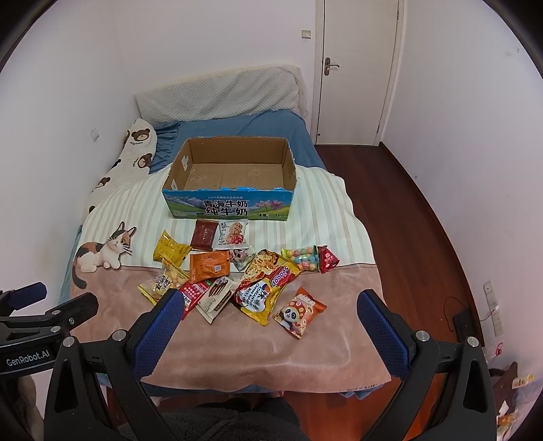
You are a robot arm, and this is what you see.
### How do the surface at (368,155) and the surface at (96,231) compare, which is closer to the camera?
The surface at (96,231).

### Who's farther from the camera here, the surface at (287,279) or the surface at (160,132)?
The surface at (160,132).

### From the camera's point of view, is the surface at (374,234) more than 0.94 metres away? (Y/N)
Y.

### From the camera, how far is the surface at (239,82)? (Unit: m)
1.48 metres.

### Is distance camera to the surface at (214,59) smaller than 2.8 metres? (Y/N)
Y.

### I need the actual distance from the surface at (160,132) to the surface at (239,82), not the on-screen one. (Unit: m)
0.84 metres.

### how far apart the surface at (96,231) and the surface at (287,279)
(Unit: m)
0.64 metres.

